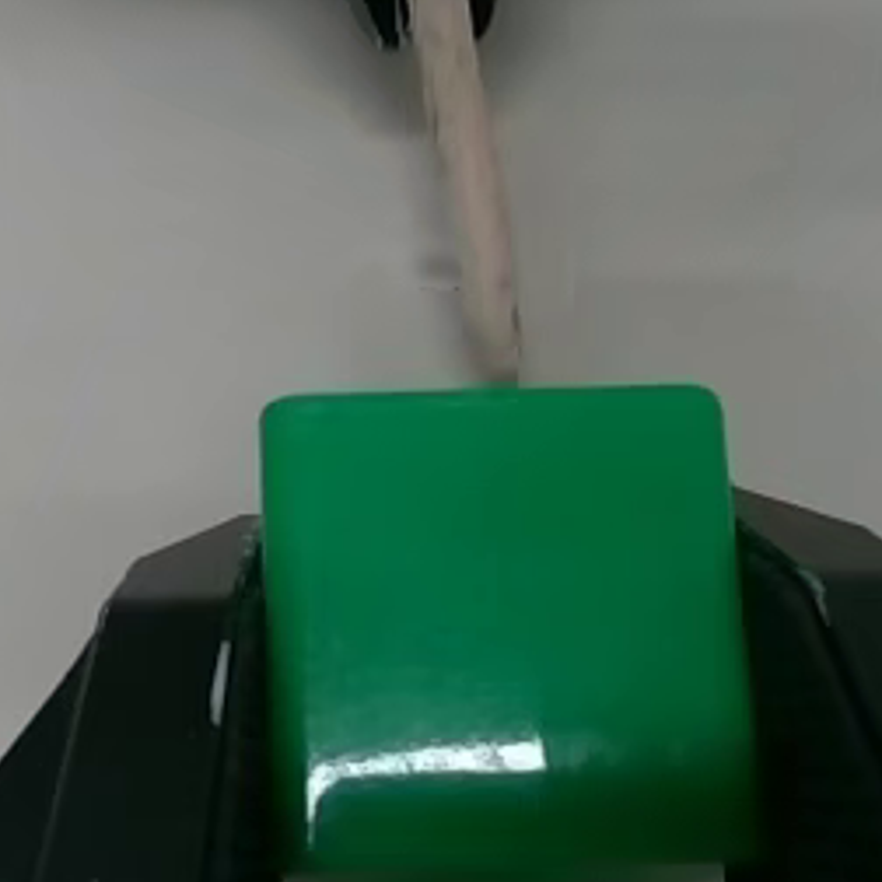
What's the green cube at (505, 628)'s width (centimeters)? That'd be about 2.7 cm.
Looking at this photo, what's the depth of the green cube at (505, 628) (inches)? It's about 3.1 in away.
